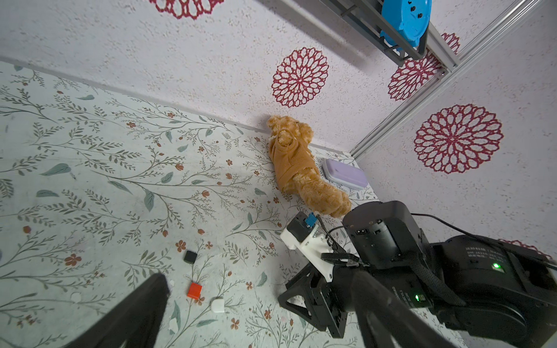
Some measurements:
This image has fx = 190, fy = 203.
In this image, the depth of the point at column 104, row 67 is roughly 41 cm.
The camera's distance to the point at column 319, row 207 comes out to 42 cm.
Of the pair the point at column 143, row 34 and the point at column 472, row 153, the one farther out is the point at column 472, row 153.
